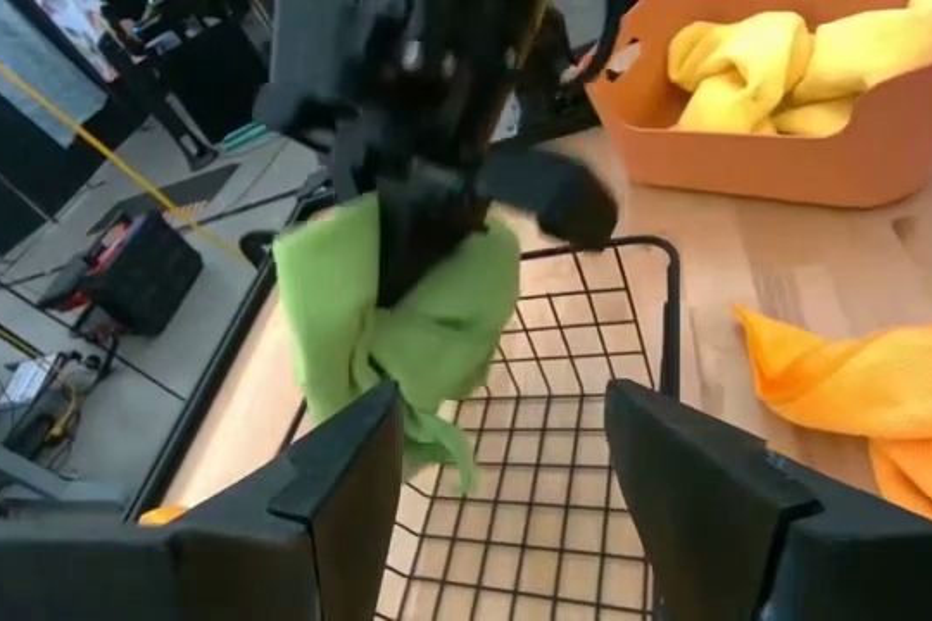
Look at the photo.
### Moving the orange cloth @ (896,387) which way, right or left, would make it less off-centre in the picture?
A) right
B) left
B

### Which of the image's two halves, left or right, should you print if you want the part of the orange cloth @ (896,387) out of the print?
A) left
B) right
A

